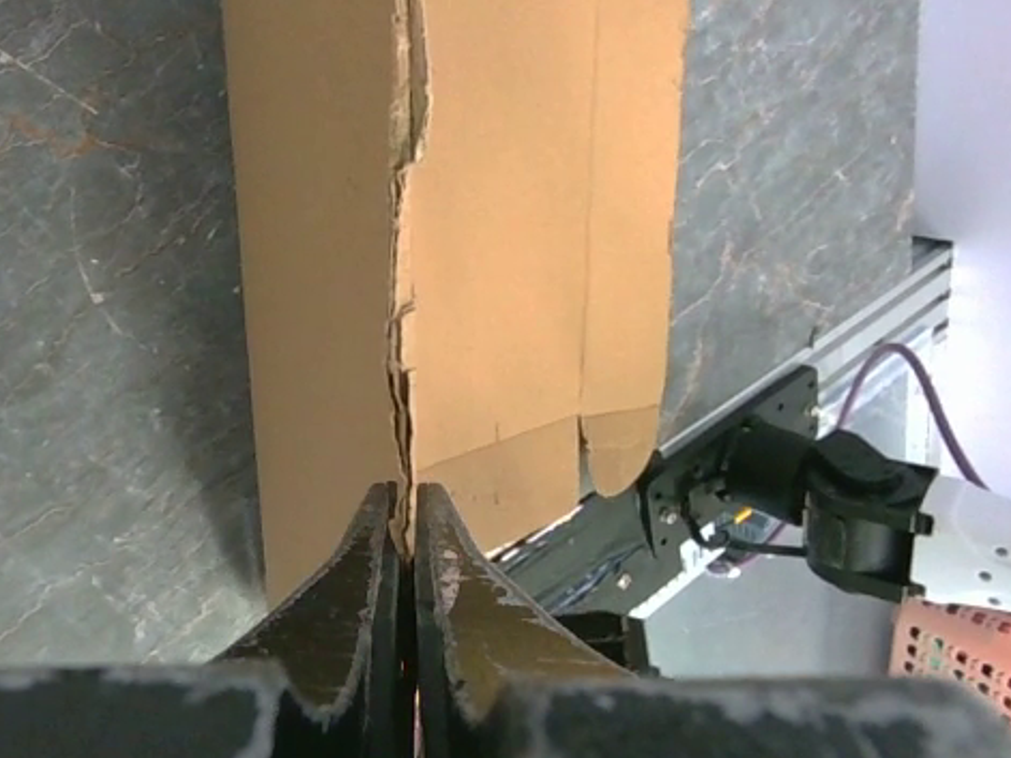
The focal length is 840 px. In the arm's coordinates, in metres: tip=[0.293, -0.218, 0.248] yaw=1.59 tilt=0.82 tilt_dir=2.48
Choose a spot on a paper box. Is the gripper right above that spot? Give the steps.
Paper box: at (484, 192)
Spot straight below the gripper: (75, 305)
Offset right in the image ~ 0.168 m
Offset up in the image ~ 0.040 m
Image right, in the arm's axes = (cos(yaw), sin(yaw)) = (cos(1.59), sin(1.59)) = (-0.019, 1.000)
Image up, in the arm's axes = (-sin(yaw), cos(yaw)) = (-1.000, -0.019)
Move = offset right * image right + offset up * image up = 0.168 * (-0.019, 1.000) + 0.040 * (-1.000, -0.019) = (-0.043, 0.167) m
Target = tip + move = (0.293, -0.218) + (-0.043, 0.167) = (0.250, -0.051) m
Distance to move = sqrt((-0.043)**2 + 0.167**2) = 0.172 m
Lined up (within 0.02 m)? 0.172 >= 0.02, so no
